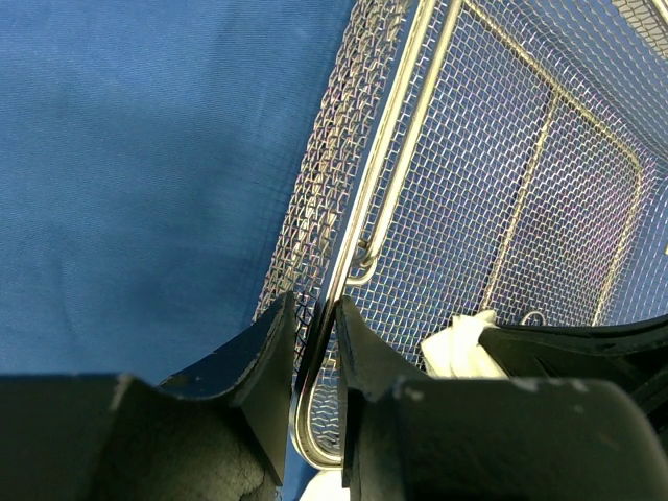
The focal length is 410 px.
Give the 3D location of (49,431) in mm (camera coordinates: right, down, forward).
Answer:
(-22, 13, 31)

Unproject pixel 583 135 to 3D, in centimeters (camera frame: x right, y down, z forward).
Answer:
(18.7, -8.9, 30.2)

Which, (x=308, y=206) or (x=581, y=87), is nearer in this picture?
(x=308, y=206)

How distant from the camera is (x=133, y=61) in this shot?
14.8 centimetres

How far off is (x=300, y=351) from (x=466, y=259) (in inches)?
6.35

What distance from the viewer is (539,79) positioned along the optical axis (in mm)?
264

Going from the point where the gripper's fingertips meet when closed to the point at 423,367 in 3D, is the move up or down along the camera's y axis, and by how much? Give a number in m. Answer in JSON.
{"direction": "down", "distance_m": 0.054}

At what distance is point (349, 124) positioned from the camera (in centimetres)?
14.9

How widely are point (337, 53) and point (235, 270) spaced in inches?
4.22

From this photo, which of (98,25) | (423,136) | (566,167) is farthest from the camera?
(566,167)

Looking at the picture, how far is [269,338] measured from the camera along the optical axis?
0.10 meters

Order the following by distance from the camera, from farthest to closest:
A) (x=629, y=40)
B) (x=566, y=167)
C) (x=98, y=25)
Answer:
(x=566, y=167)
(x=629, y=40)
(x=98, y=25)

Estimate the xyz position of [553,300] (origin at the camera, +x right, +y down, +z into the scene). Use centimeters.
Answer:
(17.4, 3.5, 32.0)

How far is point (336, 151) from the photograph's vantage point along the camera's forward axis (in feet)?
0.50

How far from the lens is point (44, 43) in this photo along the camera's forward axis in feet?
0.44

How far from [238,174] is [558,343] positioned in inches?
7.81

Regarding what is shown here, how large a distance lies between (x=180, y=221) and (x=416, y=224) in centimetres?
12.8

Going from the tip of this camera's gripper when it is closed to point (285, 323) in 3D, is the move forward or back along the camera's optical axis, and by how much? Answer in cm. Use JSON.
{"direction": "back", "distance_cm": 3.6}

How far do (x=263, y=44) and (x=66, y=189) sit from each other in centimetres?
9.6

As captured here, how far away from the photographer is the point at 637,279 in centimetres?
35.6

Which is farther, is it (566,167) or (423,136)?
(566,167)

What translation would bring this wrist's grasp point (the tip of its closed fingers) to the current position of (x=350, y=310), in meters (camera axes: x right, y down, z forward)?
(0.011, 0.000, -0.026)

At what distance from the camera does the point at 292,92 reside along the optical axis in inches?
7.09

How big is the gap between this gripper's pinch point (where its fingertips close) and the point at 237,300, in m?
0.05

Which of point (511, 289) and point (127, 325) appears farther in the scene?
point (511, 289)

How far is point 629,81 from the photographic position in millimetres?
278

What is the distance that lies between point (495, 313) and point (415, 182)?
4.68 inches
